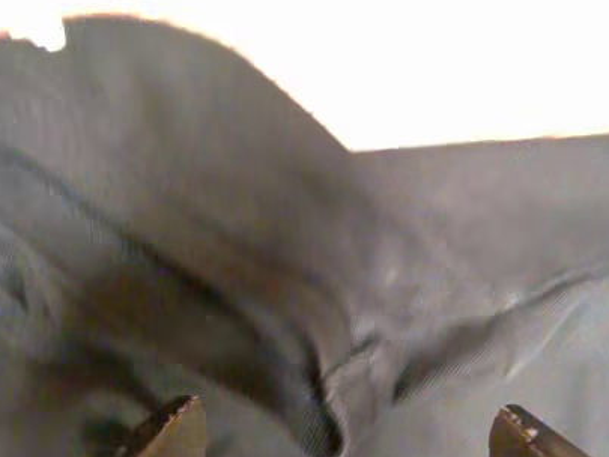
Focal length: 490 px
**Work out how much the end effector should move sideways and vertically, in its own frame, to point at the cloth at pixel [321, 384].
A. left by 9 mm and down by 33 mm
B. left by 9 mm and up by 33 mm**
A

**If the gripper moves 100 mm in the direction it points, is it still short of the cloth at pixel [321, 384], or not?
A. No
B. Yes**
A

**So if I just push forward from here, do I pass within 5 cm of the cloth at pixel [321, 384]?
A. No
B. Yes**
B

